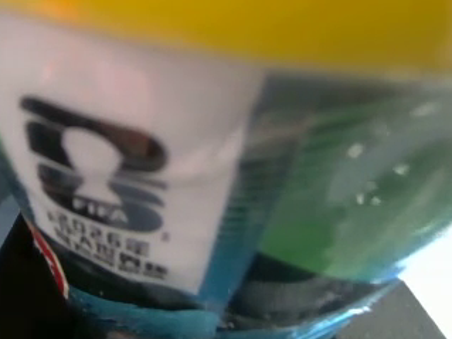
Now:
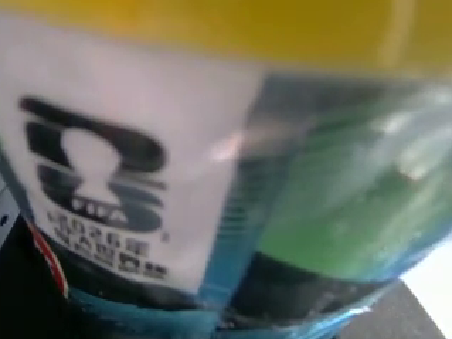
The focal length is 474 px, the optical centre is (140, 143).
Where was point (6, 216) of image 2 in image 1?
out of view
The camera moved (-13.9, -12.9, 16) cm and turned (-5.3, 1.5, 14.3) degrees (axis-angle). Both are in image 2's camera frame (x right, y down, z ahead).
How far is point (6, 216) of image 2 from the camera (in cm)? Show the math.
Same point in image 1: out of view, so can't triangulate
Estimated depth ≈ 20.6 cm
